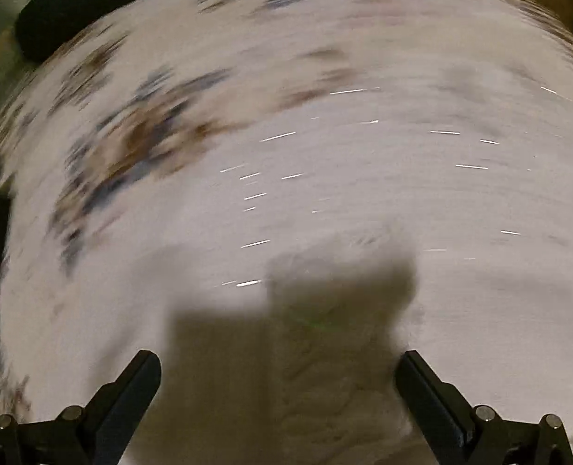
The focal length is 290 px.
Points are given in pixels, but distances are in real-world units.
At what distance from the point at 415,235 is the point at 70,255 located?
25.3cm

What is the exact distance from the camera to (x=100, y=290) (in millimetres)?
169

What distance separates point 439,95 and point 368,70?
0.187 feet

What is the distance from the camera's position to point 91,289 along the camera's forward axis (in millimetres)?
171

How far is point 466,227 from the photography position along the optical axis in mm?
128

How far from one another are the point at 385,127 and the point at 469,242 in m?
0.08

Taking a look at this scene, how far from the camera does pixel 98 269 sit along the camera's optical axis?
0.576ft

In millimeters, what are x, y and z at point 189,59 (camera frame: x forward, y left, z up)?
(256, 101, 192)

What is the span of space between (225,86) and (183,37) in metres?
0.18

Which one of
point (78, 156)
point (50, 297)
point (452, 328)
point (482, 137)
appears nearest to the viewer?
point (452, 328)

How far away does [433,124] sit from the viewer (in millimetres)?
152

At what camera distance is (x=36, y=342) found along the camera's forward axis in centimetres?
17.2

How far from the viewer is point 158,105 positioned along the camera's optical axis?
23.0 centimetres

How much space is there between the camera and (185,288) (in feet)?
0.50

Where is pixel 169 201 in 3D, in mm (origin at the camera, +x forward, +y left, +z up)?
(178, 78, 22)

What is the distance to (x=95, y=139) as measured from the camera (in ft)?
0.79

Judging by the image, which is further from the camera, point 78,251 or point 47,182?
point 47,182

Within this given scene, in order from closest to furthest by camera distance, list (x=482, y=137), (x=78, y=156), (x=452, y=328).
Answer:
(x=452, y=328), (x=482, y=137), (x=78, y=156)

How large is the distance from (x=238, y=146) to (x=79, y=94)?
1.217ft

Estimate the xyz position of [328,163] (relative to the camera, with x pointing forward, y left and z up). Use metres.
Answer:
(0.158, -0.024, 0.039)

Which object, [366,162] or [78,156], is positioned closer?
[366,162]

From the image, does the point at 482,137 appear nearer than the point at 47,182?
Yes

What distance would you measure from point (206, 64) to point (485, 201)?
10.36 inches
